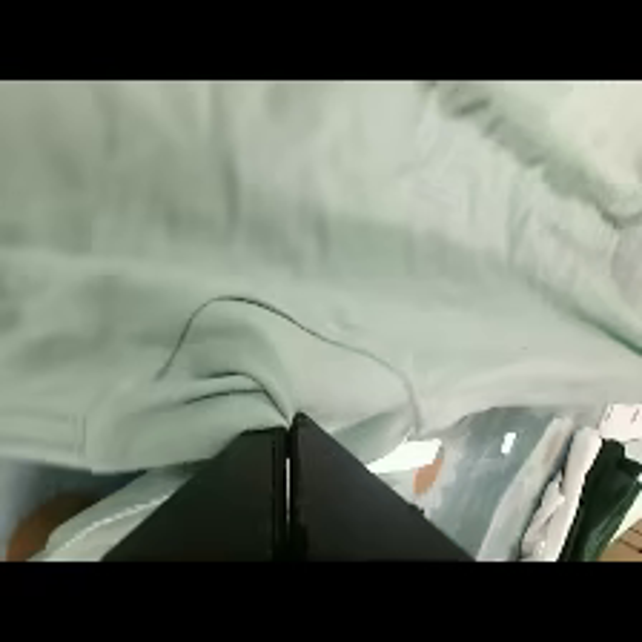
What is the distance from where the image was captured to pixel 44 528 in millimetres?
228

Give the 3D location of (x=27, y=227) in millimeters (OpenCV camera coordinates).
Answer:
(-76, -29, 193)

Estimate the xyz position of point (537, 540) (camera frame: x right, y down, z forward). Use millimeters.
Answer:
(266, 232, 769)

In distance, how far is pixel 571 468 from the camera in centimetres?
78.3

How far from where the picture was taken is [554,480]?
777 millimetres

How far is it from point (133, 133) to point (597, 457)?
752mm

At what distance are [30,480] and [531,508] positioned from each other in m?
0.641

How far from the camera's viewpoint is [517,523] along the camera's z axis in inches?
28.52

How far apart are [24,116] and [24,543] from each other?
135 mm

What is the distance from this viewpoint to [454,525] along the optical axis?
575 millimetres

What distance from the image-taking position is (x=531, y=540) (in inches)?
30.31

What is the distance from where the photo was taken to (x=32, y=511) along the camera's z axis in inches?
8.86

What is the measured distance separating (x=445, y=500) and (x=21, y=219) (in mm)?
426

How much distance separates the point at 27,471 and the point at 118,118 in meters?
0.113

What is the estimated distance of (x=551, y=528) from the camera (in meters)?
0.765

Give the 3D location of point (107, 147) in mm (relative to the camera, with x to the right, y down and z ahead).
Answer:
(-57, -55, 203)

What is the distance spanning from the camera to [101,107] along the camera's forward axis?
19.7cm
